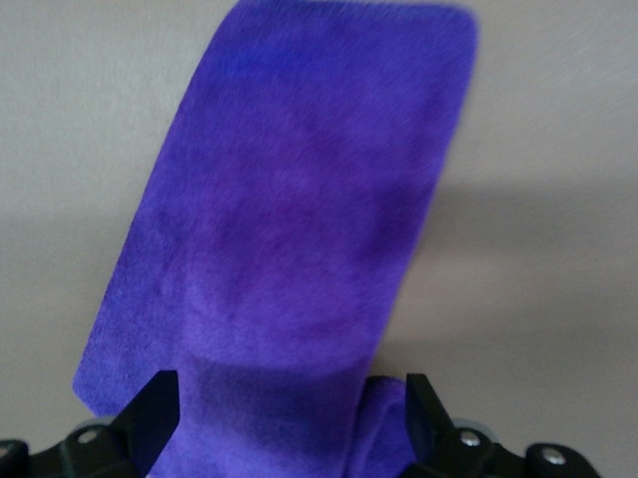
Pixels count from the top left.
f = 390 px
(1) How far is the cloth located at [262, 263] from the fingertips, broken down into sideways, up-down and forward-back? Roughly is fine.
Solution: Left by 0.01 meters, up by 0.05 meters, back by 0.00 meters
